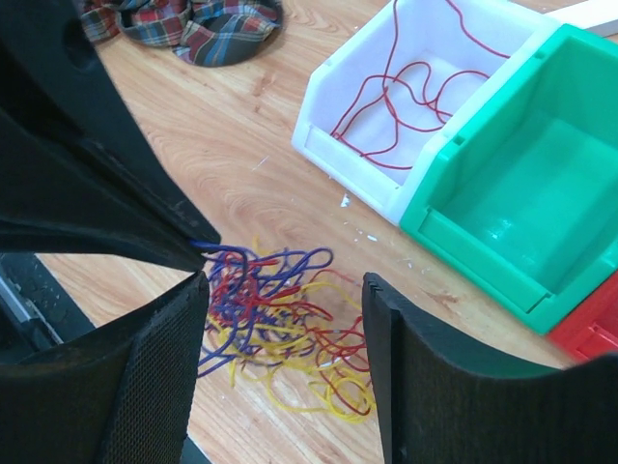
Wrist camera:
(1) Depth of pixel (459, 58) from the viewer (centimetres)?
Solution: Approx. 38.0cm
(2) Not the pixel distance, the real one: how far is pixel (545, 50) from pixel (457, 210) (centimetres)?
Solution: Approx. 12.8cm
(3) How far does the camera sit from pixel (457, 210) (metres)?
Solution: Approx. 0.338m
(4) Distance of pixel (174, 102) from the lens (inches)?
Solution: Approx. 17.9in
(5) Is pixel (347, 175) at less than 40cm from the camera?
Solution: Yes
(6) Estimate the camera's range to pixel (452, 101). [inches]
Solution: Approx. 14.9in
